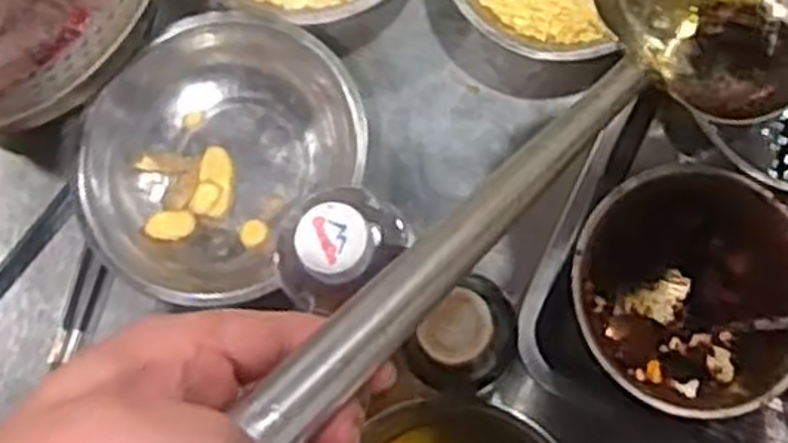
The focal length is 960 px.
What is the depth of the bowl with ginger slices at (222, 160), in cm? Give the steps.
Endpoints: (218, 11), (218, 306)
Real span ≈ 19.4 cm
Apparent span = 306 - 11 = 295 px
Distance from the camera = focal length * real span / apparent span = 960 * 19.4 / 295 = 63.1 cm
